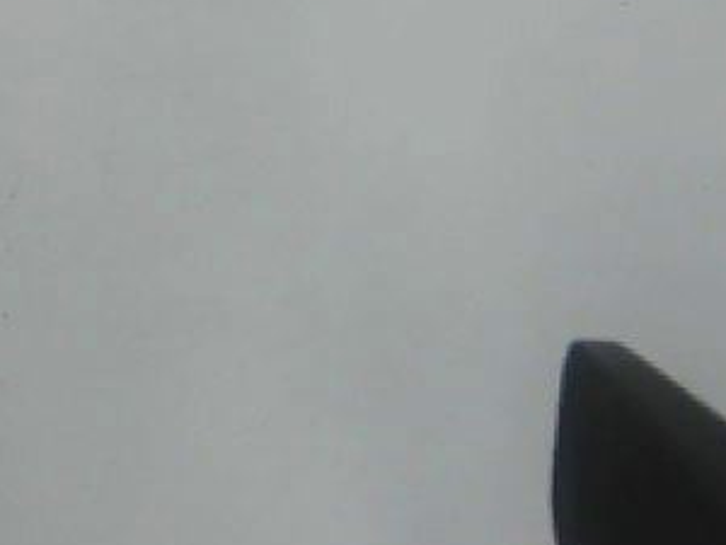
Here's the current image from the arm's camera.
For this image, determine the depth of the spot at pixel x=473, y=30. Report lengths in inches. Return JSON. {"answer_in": 18.4}
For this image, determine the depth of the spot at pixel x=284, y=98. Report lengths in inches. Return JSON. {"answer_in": 17.6}
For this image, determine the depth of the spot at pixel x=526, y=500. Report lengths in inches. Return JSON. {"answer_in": 14.5}
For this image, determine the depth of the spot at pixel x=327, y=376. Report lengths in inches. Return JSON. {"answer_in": 15.2}
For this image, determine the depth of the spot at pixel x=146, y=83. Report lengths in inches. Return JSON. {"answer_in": 17.6}
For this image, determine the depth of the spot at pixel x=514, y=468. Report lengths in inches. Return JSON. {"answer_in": 14.7}
